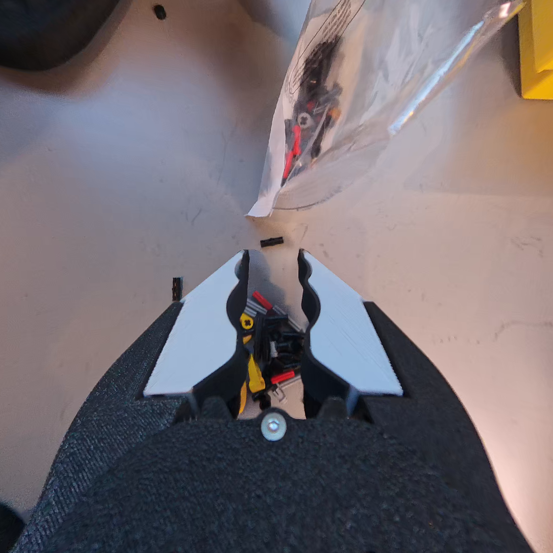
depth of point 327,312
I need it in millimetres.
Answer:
89 millimetres
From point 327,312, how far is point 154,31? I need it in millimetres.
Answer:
244 millimetres
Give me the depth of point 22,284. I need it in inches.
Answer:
6 inches
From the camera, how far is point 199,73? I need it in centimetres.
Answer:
17 centimetres
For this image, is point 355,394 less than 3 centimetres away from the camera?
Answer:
no
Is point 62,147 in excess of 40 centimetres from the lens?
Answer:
no
